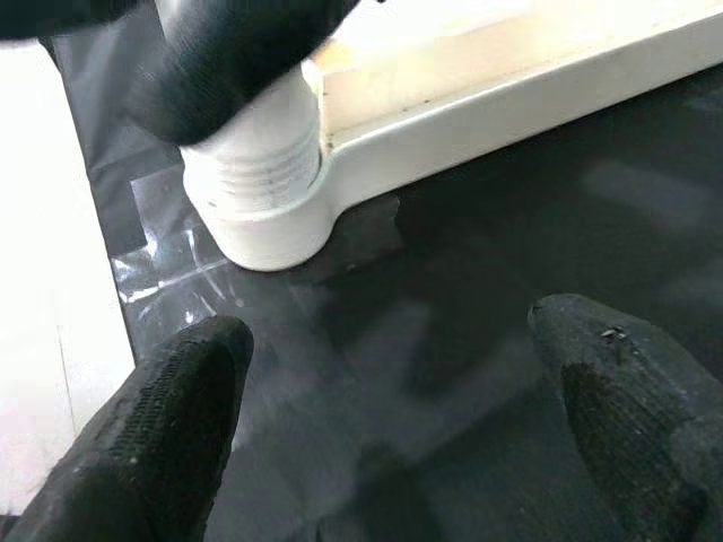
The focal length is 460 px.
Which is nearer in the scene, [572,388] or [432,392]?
[572,388]

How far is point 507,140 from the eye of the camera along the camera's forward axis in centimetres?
24.2

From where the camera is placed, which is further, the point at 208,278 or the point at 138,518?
the point at 208,278

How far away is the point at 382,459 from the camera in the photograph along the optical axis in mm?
158

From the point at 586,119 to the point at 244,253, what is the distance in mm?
198

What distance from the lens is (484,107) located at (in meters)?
0.22

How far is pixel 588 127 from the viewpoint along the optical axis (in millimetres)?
250

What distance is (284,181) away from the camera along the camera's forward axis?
17.5 centimetres

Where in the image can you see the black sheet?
[508, 227]

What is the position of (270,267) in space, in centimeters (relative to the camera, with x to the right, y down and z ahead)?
(-4.1, -0.3, 20.2)

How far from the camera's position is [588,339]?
7.8 centimetres

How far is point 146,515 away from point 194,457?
1.2 cm

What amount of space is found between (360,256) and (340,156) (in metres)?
0.04

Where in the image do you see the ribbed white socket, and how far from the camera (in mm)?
[263,180], 170 mm

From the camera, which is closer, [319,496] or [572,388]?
[572,388]

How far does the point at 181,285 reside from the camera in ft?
0.68

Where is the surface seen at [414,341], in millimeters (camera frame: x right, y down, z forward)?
(19, 26, 182)

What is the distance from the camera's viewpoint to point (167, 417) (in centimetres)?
6.6

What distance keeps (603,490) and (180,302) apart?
0.578 feet
